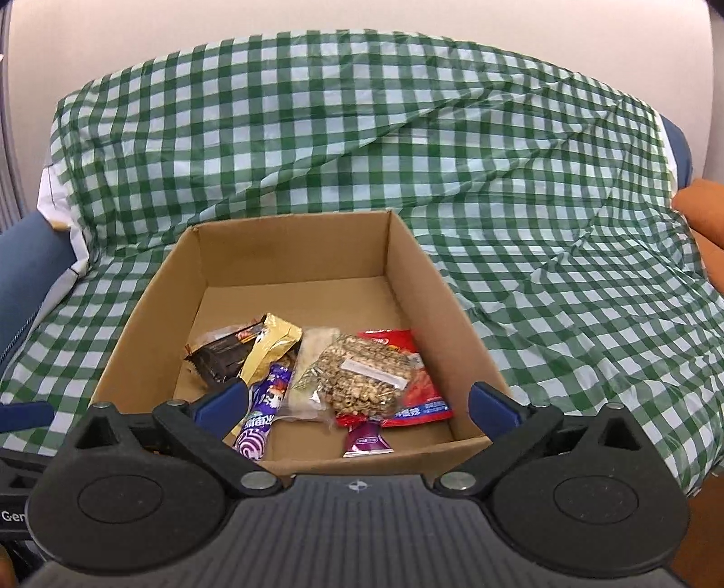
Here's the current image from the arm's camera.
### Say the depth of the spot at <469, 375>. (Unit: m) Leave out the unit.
0.24

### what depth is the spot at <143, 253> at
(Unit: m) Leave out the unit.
0.57

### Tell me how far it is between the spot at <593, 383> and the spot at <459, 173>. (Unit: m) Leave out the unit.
0.49

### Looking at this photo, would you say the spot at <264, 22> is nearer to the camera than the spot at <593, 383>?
No

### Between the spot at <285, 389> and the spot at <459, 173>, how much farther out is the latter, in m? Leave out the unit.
0.34

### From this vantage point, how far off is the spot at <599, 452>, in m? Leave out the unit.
0.06

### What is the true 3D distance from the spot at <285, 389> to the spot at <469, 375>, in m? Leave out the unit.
0.17

